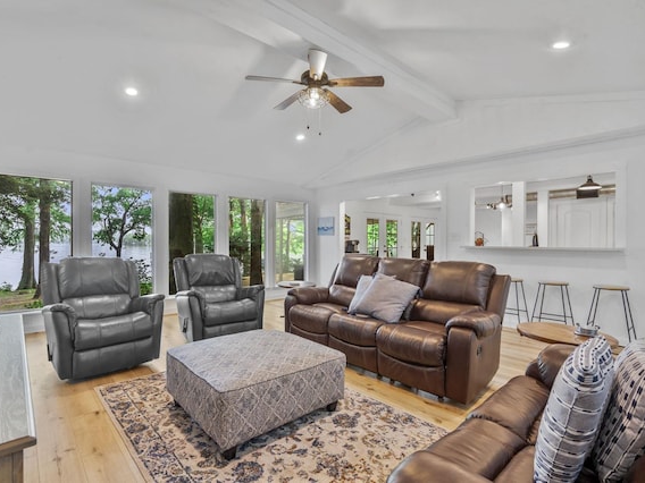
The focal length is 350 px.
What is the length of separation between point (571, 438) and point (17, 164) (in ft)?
19.0

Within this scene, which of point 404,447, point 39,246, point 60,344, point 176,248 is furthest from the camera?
point 176,248

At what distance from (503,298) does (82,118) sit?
4879 mm

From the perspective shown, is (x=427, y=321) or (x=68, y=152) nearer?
(x=427, y=321)

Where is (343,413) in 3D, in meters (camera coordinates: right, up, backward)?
(0.14, -1.20, -2.44)

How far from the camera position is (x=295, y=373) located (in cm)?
215

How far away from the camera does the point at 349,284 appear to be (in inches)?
157

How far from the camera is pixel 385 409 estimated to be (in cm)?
250

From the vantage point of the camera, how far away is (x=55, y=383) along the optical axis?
9.39ft

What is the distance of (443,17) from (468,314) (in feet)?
7.33

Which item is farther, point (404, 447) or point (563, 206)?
point (563, 206)

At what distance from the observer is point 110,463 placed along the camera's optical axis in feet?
6.14

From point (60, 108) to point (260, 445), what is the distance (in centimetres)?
410

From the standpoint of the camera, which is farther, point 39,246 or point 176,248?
point 176,248

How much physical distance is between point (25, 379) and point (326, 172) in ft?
19.9

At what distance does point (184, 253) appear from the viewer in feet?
19.0

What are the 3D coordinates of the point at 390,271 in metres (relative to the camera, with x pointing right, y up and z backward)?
(0.69, -0.31, -3.60)

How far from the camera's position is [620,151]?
399 cm

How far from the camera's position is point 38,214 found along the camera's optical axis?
4.50 metres

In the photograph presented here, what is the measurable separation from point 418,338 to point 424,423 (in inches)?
22.8

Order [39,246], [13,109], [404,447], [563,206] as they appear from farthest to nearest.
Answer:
[563,206] > [39,246] > [13,109] > [404,447]

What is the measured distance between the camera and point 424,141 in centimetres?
544

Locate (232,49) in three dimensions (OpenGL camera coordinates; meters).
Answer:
(-0.88, 1.87, -3.36)
